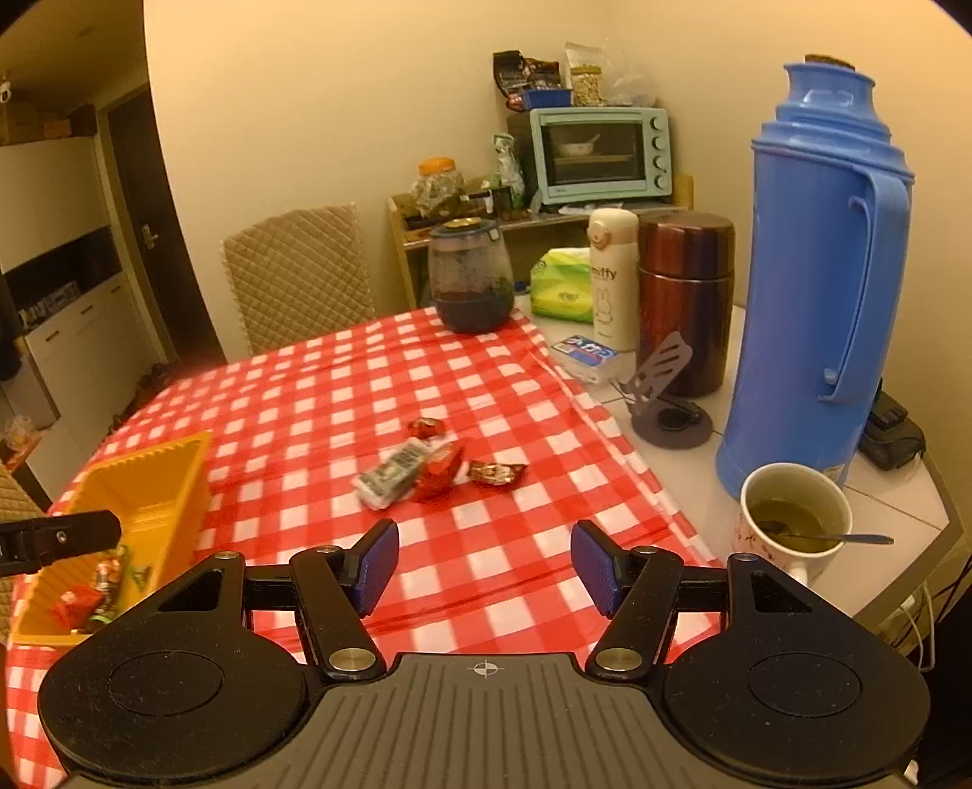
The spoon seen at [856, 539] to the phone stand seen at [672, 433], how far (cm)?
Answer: roughly 24.5 cm
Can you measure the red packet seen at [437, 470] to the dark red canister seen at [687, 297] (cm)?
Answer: roughly 30.8 cm
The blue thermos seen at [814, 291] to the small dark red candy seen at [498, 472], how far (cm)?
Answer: roughly 30.2 cm
